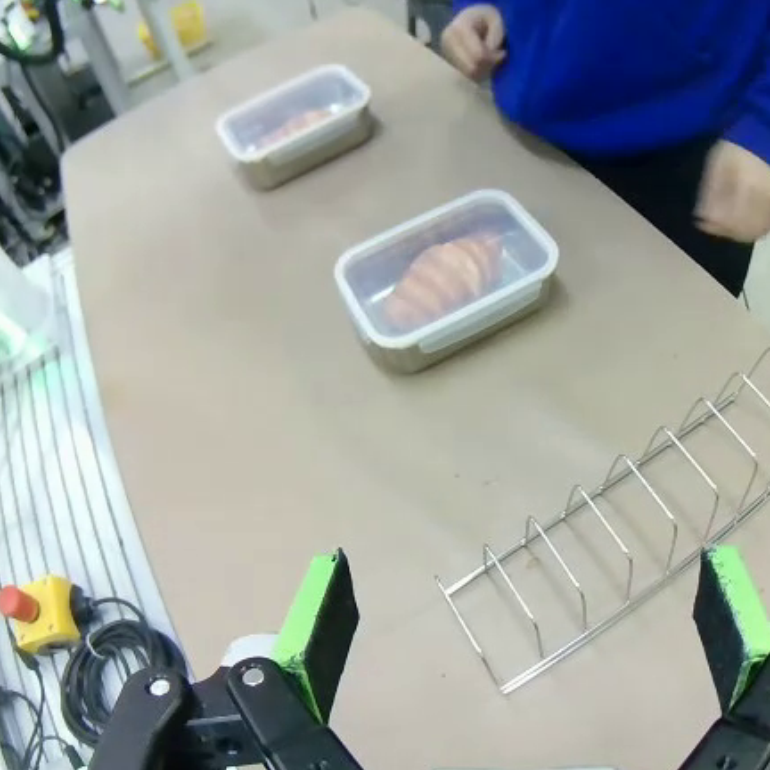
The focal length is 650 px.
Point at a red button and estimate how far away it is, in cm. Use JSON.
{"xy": [20, 606], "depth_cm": 53.1}
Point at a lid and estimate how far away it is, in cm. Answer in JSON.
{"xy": [289, 113], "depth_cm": 80.7}
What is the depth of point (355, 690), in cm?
43.9
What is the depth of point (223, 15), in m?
2.90
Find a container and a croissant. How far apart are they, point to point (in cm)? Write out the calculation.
Container: at (503, 237), depth ~ 64.6 cm
Croissant: at (451, 273), depth ~ 60.9 cm
Offset in the image plane ~ 6.6 cm
Depth offset = 64.6 - 60.9 = 3.7 cm
Straight-line distance = sqrt(offset in the image plane**2 + depth offset**2) = sqrt(6.6**2 + 3.7**2) = 7.6 cm
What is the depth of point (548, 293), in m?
0.63
